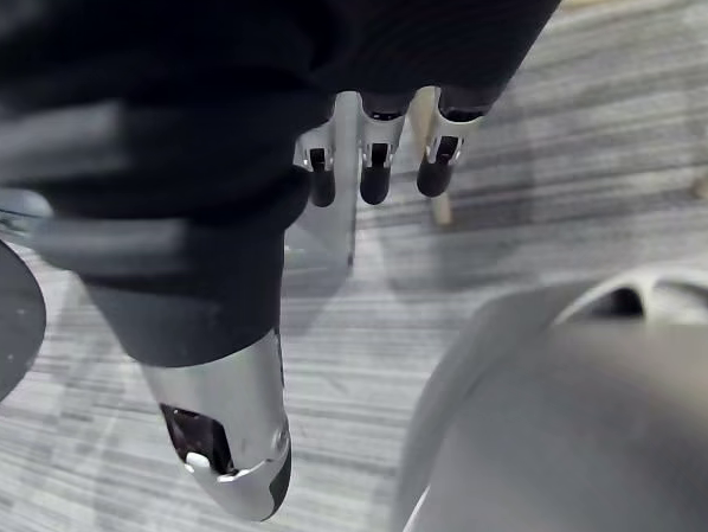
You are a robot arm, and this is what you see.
Find the distance between the surface at 185,360 and the surface at 304,463.
approx. 667 mm
Find the distance between the surface at 191,389 and the surface at 52,385.
approx. 1229 mm
Find the distance between the surface at 533,187 and the surface at 359,340.
approx. 398 mm
